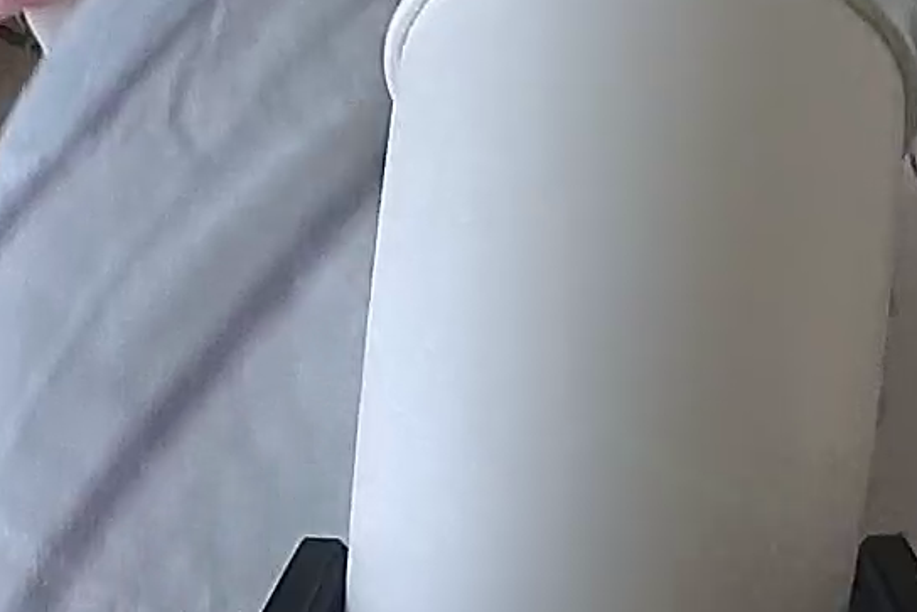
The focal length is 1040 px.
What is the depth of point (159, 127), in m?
0.181
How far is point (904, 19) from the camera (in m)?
0.207
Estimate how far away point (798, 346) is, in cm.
10.1
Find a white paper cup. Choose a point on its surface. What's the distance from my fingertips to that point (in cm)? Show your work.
Where the fingertips would meet: at (594, 565), depth ≈ 13.1 cm
White paper cup: at (651, 122), depth ≈ 10.2 cm
Forward = object depth - fingertip depth = 10.2 - 13.1 = -2.9 cm
Right of the fingertips ≈ 0.6 cm
Down from the fingertips ≈ -5.2 cm
Straight-line distance = √(forward² + right² + down²) = √((-2.9)² + 0.6² + (-5.2)²) = 6.0 cm
